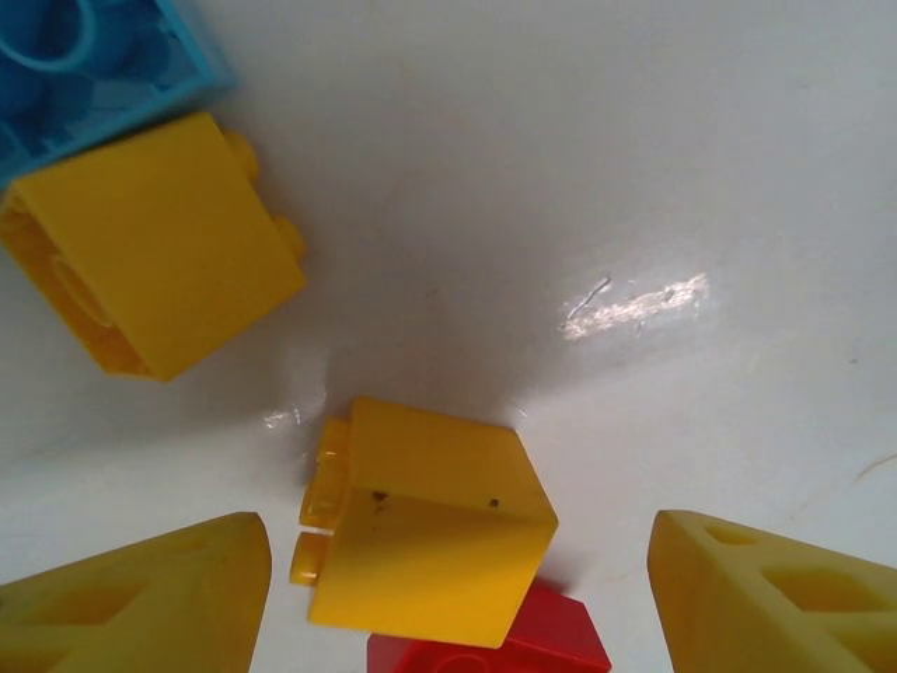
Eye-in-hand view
Prompt: Which is closer to your fingertips, the yellow lego at x=428, y=540 or the blue brick at x=84, y=56? Reply in plain English.
Response: The yellow lego — that one's closer.

